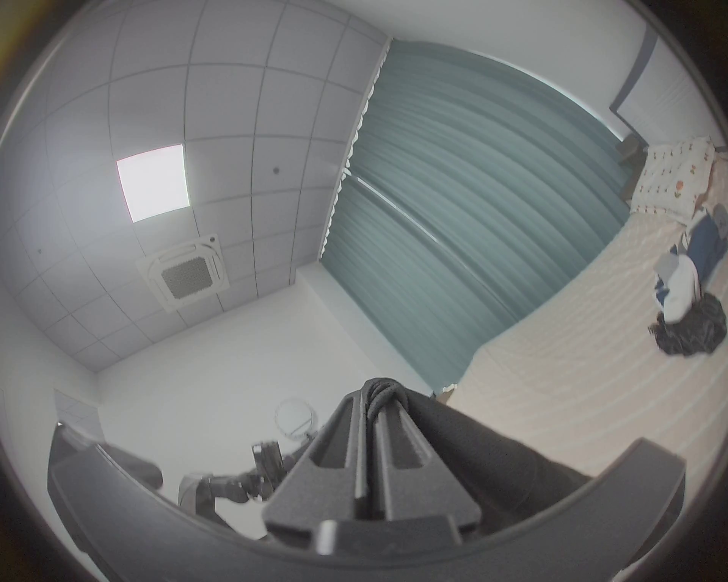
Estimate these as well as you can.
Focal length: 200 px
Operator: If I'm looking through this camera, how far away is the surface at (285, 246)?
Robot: The surface at (285, 246) sits about 2.672 m away.
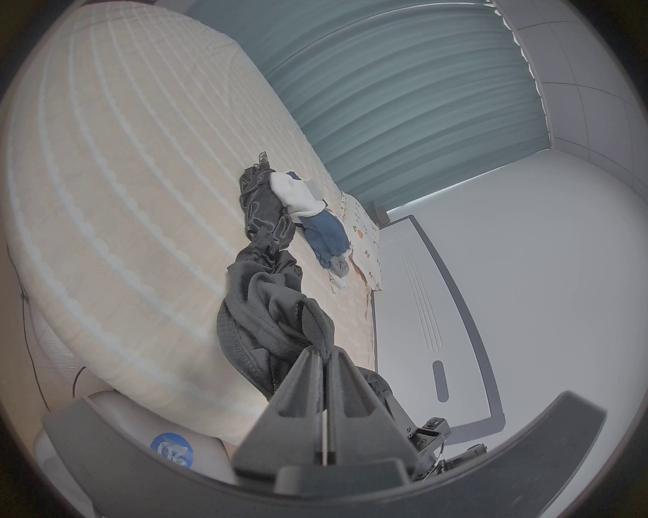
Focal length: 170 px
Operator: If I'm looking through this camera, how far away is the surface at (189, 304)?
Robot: The surface at (189, 304) sits about 0.209 m away.
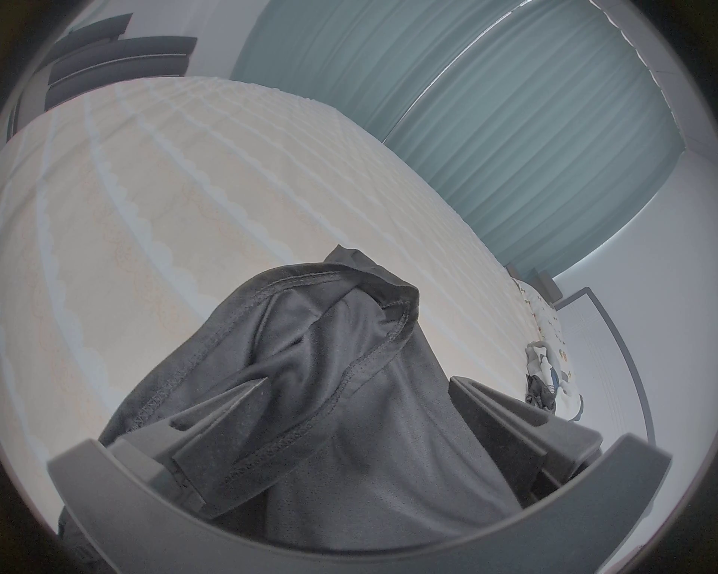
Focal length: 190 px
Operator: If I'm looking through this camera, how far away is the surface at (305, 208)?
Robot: The surface at (305, 208) sits about 0.204 m away.
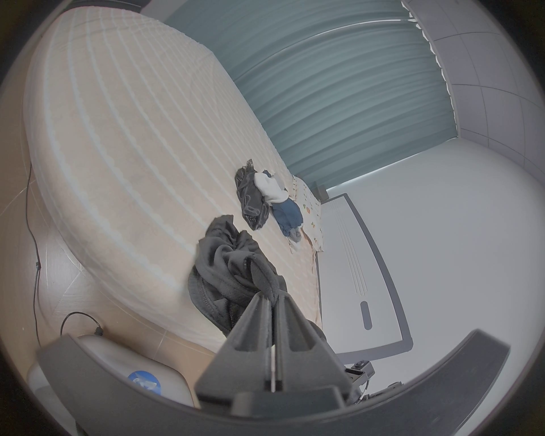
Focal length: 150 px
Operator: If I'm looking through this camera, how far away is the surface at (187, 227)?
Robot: The surface at (187, 227) sits about 0.291 m away.
